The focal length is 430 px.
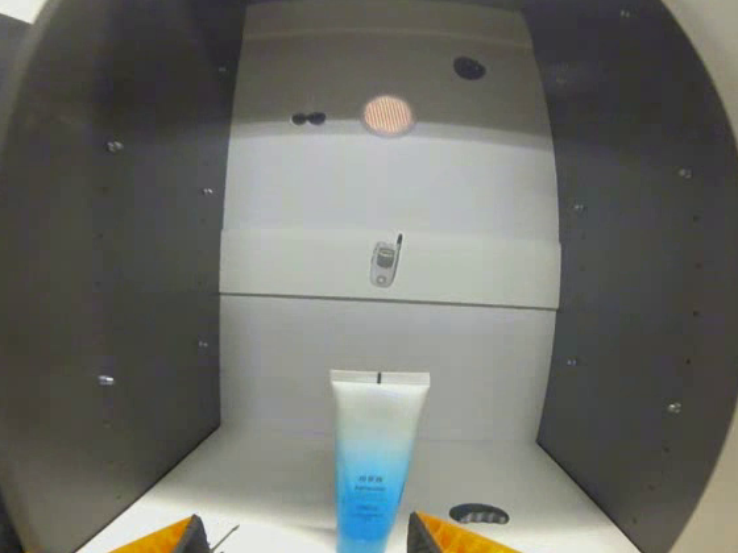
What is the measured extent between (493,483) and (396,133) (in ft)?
1.22

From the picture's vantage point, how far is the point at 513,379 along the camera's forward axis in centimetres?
38.4

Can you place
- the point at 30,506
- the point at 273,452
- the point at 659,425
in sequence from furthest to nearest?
the point at 273,452, the point at 659,425, the point at 30,506

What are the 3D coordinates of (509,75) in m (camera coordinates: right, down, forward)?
(0.159, -0.260, 0.415)

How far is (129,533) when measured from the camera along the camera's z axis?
0.18 metres

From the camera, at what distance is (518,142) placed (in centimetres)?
40.5

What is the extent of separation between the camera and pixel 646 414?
22.2cm

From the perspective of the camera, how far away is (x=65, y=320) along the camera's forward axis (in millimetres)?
177

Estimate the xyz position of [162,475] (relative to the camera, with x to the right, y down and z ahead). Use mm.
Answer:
(-153, 169, 264)

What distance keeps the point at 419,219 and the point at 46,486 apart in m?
0.37

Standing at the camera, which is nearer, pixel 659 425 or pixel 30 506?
pixel 30 506

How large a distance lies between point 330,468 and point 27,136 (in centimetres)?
33.7

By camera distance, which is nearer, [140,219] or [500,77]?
[140,219]

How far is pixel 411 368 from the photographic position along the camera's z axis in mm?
384

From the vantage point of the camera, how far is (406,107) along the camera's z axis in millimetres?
414

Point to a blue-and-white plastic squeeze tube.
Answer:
[374,462]

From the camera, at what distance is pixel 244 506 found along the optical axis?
0.24 metres

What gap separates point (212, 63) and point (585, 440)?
1.642 ft
